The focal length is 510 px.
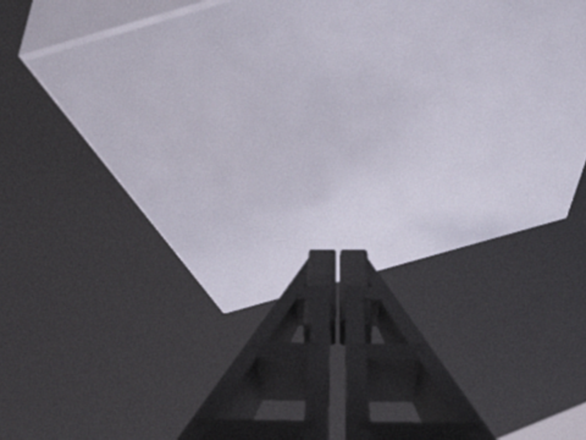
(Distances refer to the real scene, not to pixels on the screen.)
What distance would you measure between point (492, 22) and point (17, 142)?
0.113 meters

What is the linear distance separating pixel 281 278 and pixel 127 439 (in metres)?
0.216

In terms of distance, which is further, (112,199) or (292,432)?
(112,199)

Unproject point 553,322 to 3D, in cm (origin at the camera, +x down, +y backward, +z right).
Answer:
(6.0, -29.0, 15.3)

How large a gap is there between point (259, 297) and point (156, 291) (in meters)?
0.050

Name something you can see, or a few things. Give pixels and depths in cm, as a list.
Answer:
- box [331,120]: 10.9 cm

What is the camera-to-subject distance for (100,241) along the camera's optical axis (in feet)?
0.540

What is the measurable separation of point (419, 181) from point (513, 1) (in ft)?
0.160

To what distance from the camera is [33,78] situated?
11.7cm

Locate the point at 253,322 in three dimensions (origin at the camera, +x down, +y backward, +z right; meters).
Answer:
(0.044, -0.224, -0.017)

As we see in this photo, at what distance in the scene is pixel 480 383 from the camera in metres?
0.357

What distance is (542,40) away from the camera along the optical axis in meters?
0.101

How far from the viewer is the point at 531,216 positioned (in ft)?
0.498

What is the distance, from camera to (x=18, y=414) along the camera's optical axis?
0.256 meters

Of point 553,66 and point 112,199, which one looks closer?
point 553,66

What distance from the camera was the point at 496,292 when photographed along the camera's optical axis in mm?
245

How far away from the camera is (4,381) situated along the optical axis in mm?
227
